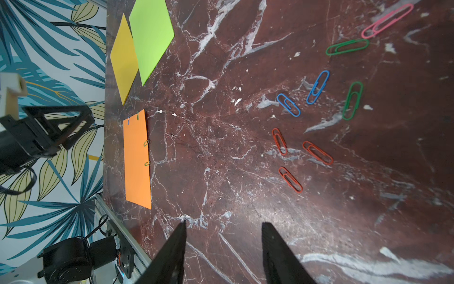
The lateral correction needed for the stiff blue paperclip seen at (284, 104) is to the right.
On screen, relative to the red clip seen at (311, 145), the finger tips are lower.
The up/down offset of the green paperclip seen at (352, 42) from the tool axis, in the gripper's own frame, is 0.096m up.
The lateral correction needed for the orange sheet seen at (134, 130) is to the left.
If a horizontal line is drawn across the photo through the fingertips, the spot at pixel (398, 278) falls below it.
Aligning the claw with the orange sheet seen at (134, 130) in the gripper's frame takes 0.228m left and 0.074m down.
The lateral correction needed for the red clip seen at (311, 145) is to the right.
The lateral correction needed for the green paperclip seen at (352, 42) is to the right.
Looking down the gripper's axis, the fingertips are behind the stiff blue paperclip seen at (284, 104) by 0.102m.
